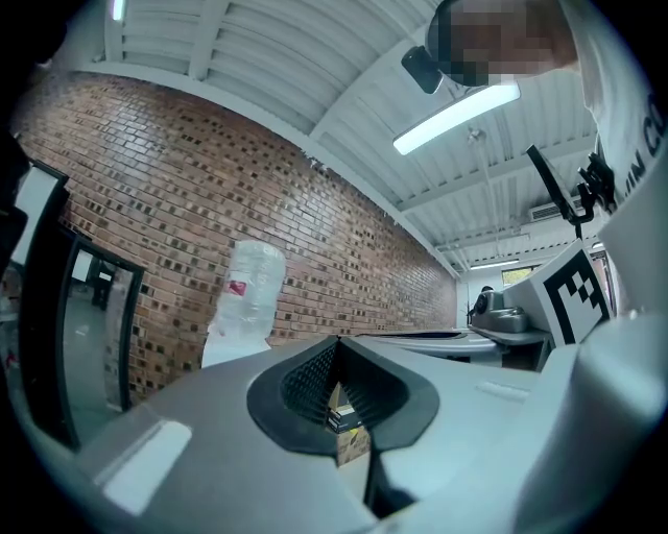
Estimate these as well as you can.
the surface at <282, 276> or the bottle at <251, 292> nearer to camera Closer: the bottle at <251, 292>
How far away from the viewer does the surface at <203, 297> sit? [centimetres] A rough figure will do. The surface at <203, 297> sits about 71 centimetres away.
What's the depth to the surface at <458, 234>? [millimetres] 2670 millimetres.
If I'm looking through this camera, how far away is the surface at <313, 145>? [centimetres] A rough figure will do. Roughly 137 centimetres from the viewpoint.
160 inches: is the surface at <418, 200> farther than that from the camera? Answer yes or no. No.
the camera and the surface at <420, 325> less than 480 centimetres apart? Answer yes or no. Yes.
